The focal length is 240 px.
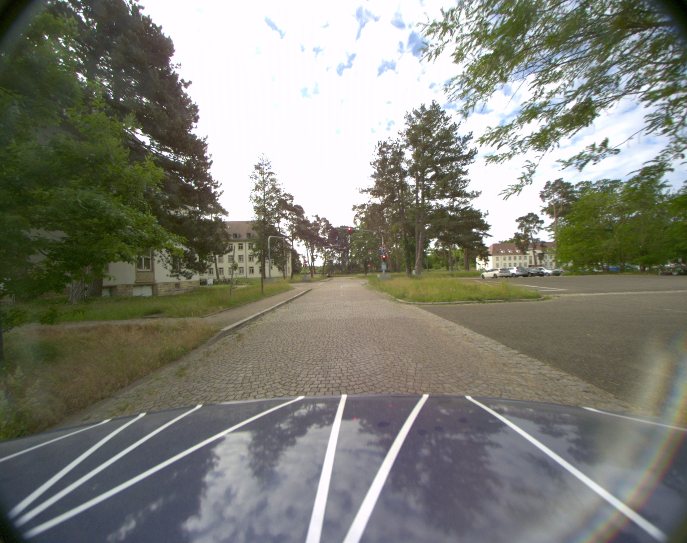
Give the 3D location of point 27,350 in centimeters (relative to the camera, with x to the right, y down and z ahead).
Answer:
(-628, 151, 478)

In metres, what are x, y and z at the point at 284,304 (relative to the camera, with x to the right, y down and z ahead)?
(-3.22, 1.63, 12.89)

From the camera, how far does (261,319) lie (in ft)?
30.4

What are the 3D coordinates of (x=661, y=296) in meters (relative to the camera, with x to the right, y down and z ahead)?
(14.88, 1.07, 11.34)

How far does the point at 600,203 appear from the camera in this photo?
29357 millimetres

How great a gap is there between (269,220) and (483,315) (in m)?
44.2

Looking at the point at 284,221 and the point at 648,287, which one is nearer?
the point at 648,287

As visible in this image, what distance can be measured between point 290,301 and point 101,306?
8.83 meters

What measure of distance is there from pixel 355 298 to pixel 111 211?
12.2 m

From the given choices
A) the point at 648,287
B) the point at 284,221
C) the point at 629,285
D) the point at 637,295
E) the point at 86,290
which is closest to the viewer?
the point at 86,290

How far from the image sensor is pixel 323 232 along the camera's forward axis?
2813 inches

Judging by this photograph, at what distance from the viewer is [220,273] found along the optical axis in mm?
70285

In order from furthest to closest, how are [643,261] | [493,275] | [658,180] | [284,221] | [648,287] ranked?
[284,221]
[493,275]
[643,261]
[648,287]
[658,180]

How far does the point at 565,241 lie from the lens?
106 feet

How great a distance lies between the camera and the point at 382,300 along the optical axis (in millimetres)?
14061

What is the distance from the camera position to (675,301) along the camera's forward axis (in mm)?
10051

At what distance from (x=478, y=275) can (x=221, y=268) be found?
66.0 meters

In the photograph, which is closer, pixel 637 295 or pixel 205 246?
pixel 637 295

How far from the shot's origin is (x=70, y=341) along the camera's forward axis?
5.63 metres

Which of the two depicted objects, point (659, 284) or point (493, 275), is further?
point (493, 275)

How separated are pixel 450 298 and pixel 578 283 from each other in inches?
582

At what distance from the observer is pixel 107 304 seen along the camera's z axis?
1158cm

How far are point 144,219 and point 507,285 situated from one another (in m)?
15.5
